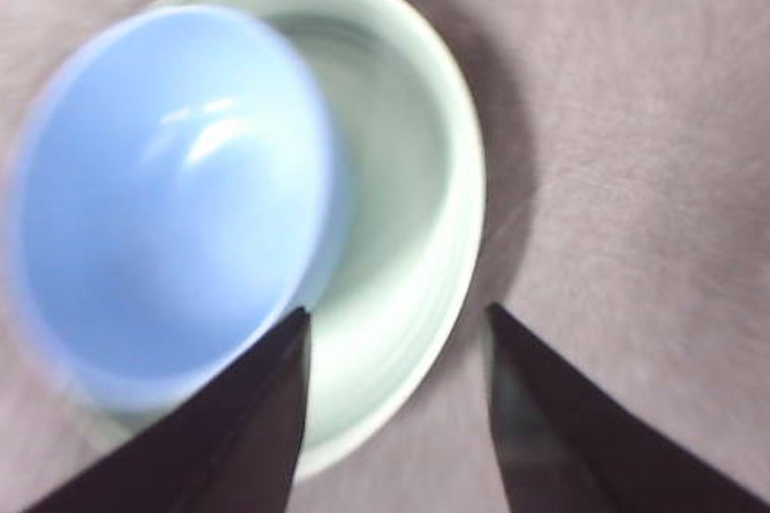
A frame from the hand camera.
[request] Would you say the plate @ <420, 165> is less than 10 cm from the gripper's fingertips?
[reply] No.
[request] would 8 cm of forward travel leave the gripper short of the bowl @ <164, 195>
[reply] Yes.
[request] How far laterally do the gripper fingers have to travel to be aligned with the bowl @ <164, 195>? Measure in centimeters.
[reply] Something like 9.6 cm left.
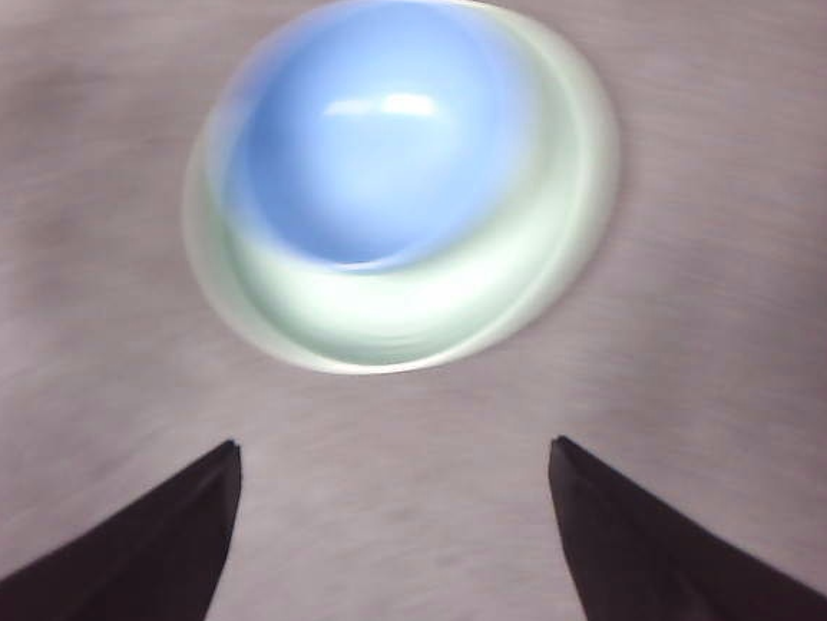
[request] Would you say the bowl @ <374, 126> is less than 10 cm from the gripper's fingertips?
[reply] No.
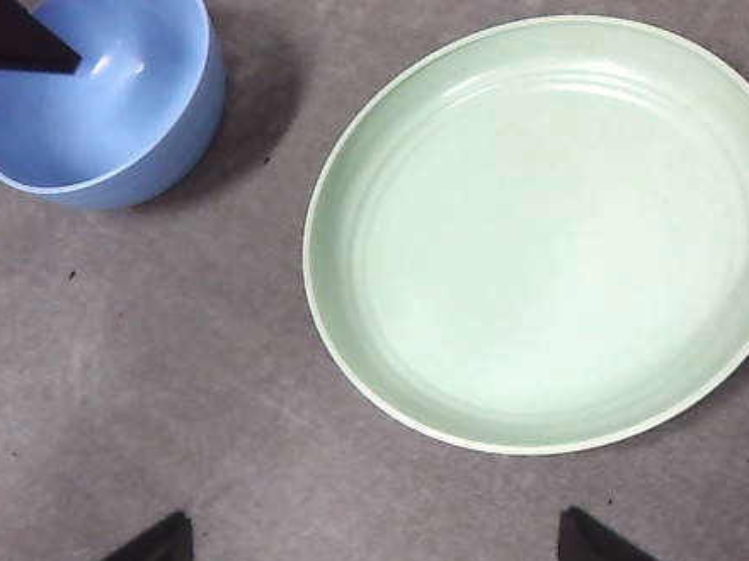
[request] Would you say the plate @ <555, 226> is less than 40 cm from the gripper's fingertips?
[reply] Yes.
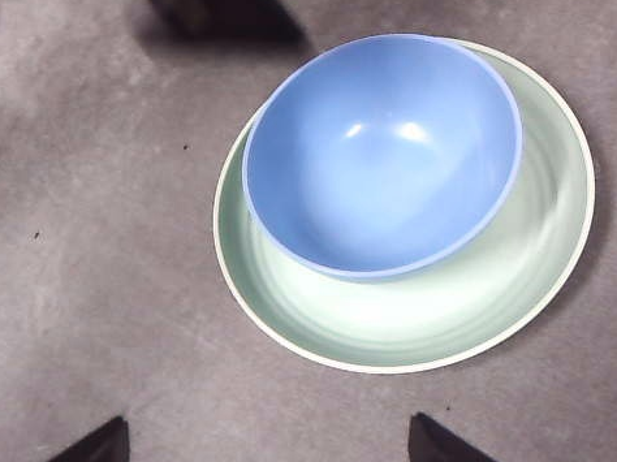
[request] Would you say the blue bowl @ <383, 154> is less than 40 cm from the gripper's fingertips?
[reply] Yes.
